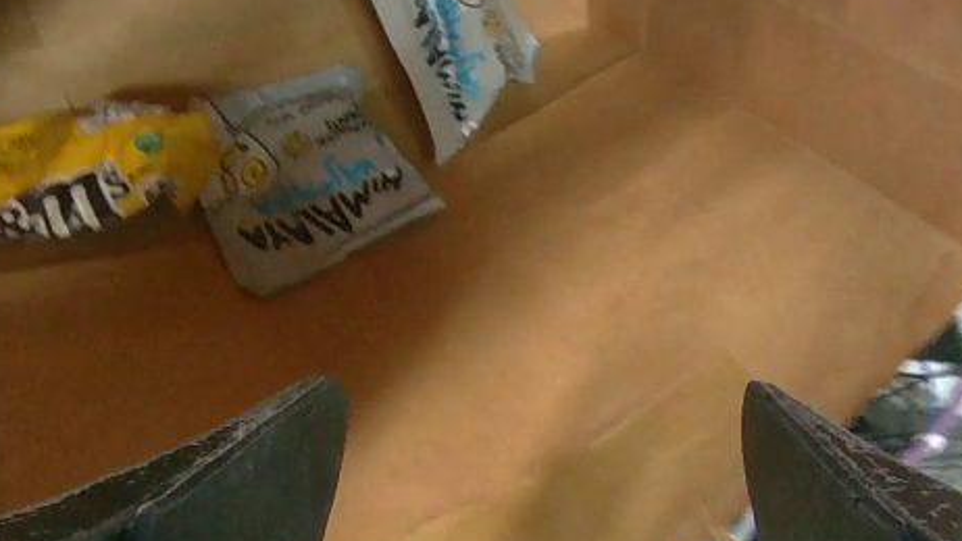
distance from fingertips to the yellow packet: 26.3 centimeters
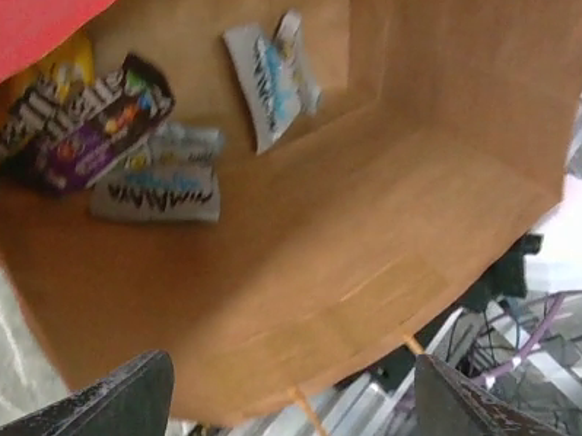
distance from fingertips to the bag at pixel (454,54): 30.2 centimeters
